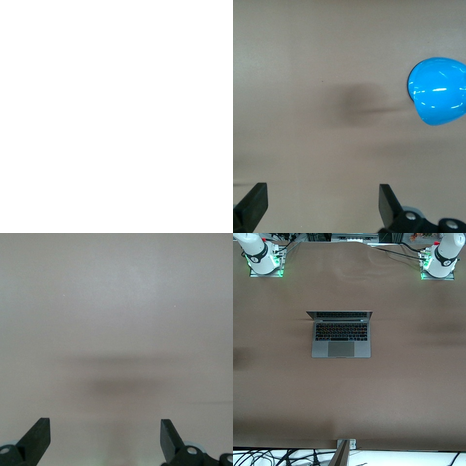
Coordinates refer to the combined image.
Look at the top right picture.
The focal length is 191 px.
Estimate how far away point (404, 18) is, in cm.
50.8
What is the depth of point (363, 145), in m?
0.57
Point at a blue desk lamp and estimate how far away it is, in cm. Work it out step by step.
Position in the image: (439, 91)
Endpoints: (450, 59), (450, 121)
Apparent size = 121 - 59 = 62 px
Actual size: about 9.9 cm
Distance = focal length * actual size / apparent size = 191 * 9.9 / 62 = 30.5 cm
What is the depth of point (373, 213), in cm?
61.3
